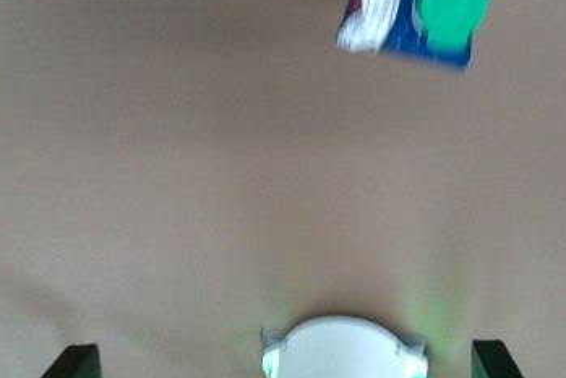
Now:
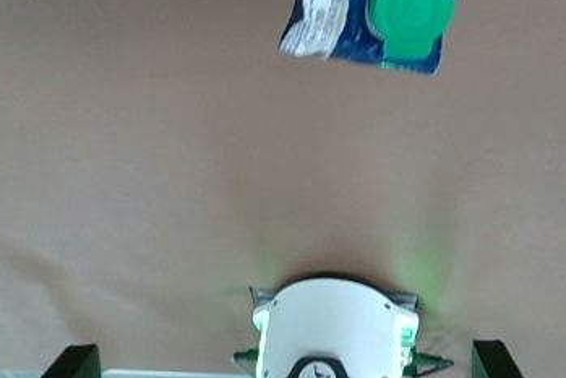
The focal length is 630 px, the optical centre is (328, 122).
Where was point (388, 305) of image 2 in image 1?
[399, 347]
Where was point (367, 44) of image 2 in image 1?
[412, 39]
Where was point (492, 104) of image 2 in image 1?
[503, 140]
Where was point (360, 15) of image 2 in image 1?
[408, 10]
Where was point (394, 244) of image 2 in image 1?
[407, 283]
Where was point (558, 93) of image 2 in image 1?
[565, 130]
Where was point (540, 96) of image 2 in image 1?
[549, 133]
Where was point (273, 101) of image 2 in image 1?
[298, 133]
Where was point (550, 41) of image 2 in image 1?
[558, 80]
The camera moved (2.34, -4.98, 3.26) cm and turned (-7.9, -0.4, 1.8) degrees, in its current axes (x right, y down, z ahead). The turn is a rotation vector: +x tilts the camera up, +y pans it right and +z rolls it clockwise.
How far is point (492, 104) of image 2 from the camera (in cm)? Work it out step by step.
Same point in image 1: (503, 140)
Lens distortion: small
Without the rotation = (503, 140) rotated by (7.9, 0.4, -1.8) degrees = (508, 47)
Parallax in y = 47 - 104 = -57 px
Pixels from centre = 47 - 122 = -75 px
Depth = (focal length · move down - pixels from centre · move ahead) / parallax = (630 · (-4.98) - (-75) · 3.26) / (-57) = (-3137.4 - (-244.5)) / (-57) = -2892.9 / (-57) = 50.8 cm
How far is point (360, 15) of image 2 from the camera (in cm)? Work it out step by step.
Same point in image 1: (408, 10)
Lens distortion: small
Without the rotation = (408, 10) rotated by (7.9, 0.4, -1.8) degrees = (410, -85)
Parallax in y = -85 - 15 = -100 px
Pixels from centre = -85 - 122 = -207 px
Depth = (focal length · move down - pixels from centre · move ahead) / parallax = (630 · (-4.98) - (-207) · 3.26) / (-100) = (-3137.4 - (-674.82)) / (-100) = -2462.58 / (-100) = 24.6 cm
